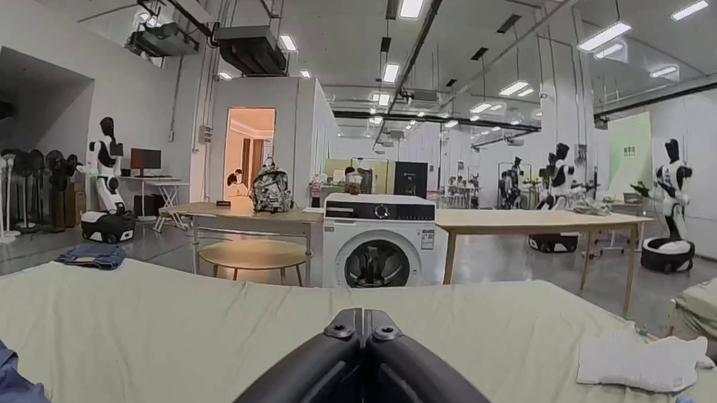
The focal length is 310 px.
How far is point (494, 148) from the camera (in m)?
7.825
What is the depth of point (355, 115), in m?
8.528
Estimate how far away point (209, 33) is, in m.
5.329
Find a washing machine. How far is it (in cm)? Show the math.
Pixel: (378, 238)
Edge pixels: (323, 240), (434, 242)
Size in pixels = √((434 − 323)² + (242 − 240)²) = 111 px
True size ≈ 58.9 cm
Distance from the camera = focal length × true size ÷ size in pixels = 310 × 58.9 ÷ 111 = 164.5 cm
